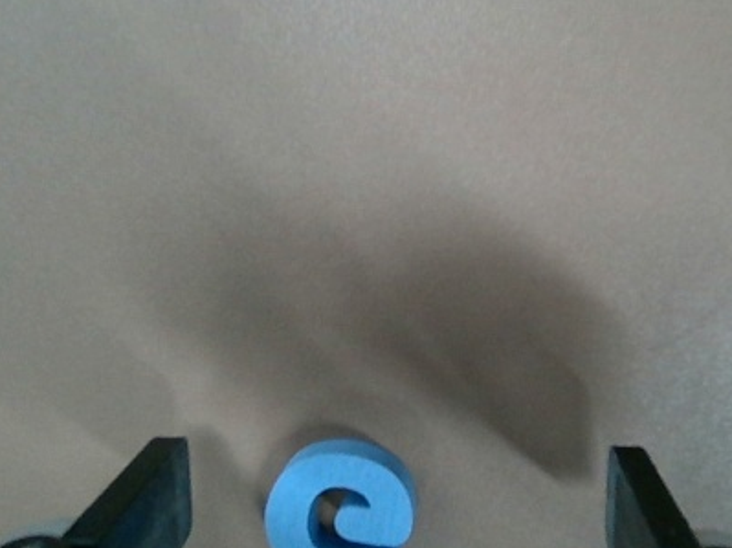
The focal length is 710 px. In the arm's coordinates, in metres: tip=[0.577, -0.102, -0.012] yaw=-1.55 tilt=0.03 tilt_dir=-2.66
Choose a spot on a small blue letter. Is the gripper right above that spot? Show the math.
Small blue letter: pixel (342, 515)
Going straight down, the gripper lands at: (399, 477)
Offset right in the image ≈ -0.012 m
Offset up in the image ≈ -0.003 m
Image right, in the arm's axes = (cos(yaw), sin(yaw)) = (cos(-1.55), sin(-1.55)) = (0.021, -1.000)
Image up, in the arm's axes = (-sin(yaw), cos(yaw)) = (1.000, 0.021)
Move = offset right * image right + offset up * image up = -0.012 * (0.021, -1.000) + (-0.003) * (1.000, 0.021) = (-0.003, 0.012) m
New position = tip + move = (0.577, -0.102) + (-0.003, 0.012) = (0.574, -0.090) m
Length of the move = sqrt((-0.003)^2 + 0.012^2) = 0.012 m
Lined up (within 0.02 m)? 0.012 < 0.02, so yes
